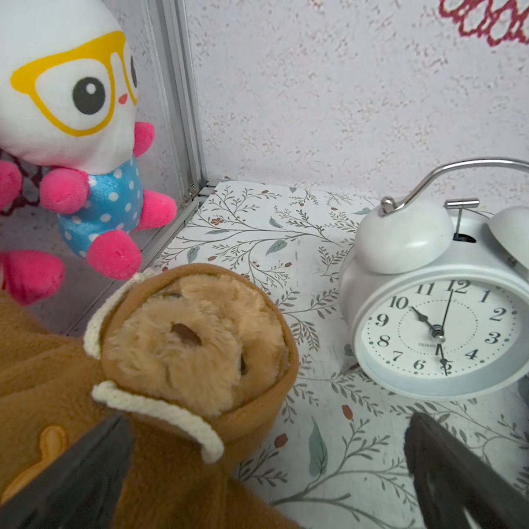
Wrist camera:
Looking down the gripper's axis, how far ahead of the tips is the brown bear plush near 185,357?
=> 1.5 inches
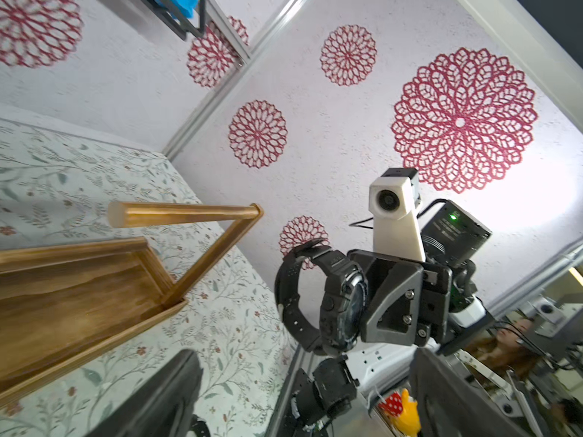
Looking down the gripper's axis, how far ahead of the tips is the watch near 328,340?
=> 2.0 inches
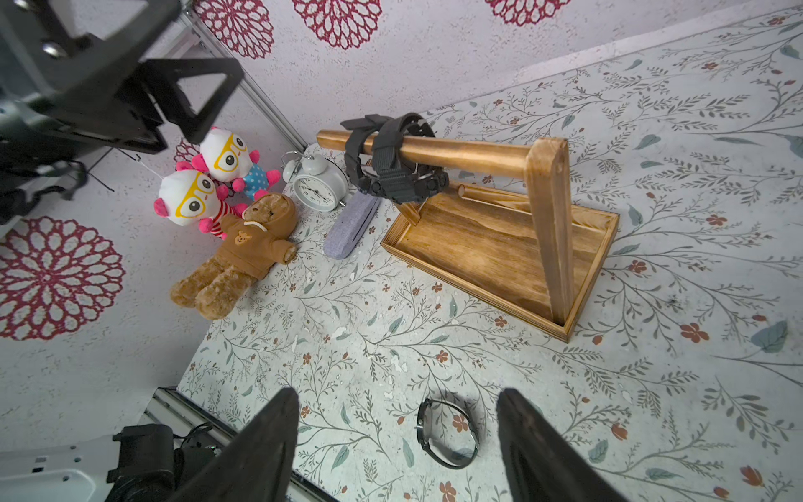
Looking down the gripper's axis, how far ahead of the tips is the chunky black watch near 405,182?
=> 6.2 inches
